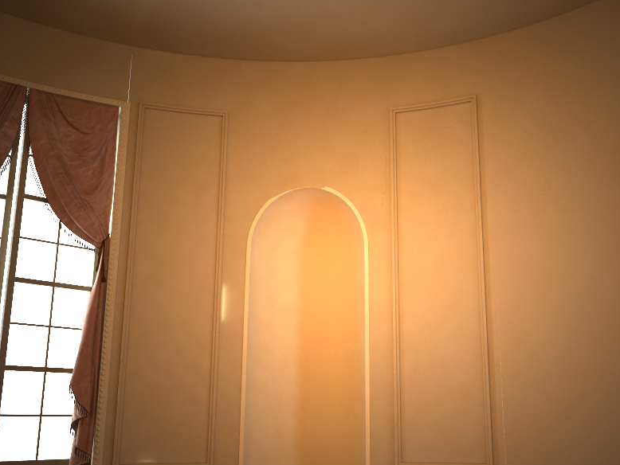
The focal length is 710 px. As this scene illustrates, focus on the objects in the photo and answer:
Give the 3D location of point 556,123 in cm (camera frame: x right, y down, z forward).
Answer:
(179, -80, 505)

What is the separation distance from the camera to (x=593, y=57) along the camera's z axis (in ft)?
16.3

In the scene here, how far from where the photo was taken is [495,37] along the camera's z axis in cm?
551

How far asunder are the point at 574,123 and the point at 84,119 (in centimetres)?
367

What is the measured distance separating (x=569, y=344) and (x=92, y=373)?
333 centimetres

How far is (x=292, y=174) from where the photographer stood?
5.76 meters

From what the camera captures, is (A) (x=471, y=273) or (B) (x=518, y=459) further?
(A) (x=471, y=273)

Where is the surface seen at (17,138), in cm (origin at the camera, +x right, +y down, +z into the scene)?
(-212, -68, 534)

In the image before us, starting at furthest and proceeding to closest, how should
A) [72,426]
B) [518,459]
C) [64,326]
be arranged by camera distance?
[64,326], [72,426], [518,459]

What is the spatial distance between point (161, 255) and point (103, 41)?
5.88ft

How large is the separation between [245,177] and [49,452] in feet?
8.17

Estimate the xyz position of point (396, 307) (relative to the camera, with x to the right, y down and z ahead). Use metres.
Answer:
(0.65, 0.57, 5.30)

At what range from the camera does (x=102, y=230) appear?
5.43 meters

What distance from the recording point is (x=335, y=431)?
559 cm

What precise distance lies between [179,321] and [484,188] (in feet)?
8.25

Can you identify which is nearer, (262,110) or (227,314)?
(227,314)

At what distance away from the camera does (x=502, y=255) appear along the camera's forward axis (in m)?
5.07

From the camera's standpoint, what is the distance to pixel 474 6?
517 centimetres

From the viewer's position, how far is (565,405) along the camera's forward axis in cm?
457

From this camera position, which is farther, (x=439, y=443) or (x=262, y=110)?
(x=262, y=110)

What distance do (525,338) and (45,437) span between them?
3454 mm

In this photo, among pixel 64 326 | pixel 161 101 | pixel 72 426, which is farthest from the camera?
pixel 161 101

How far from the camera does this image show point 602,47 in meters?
4.92
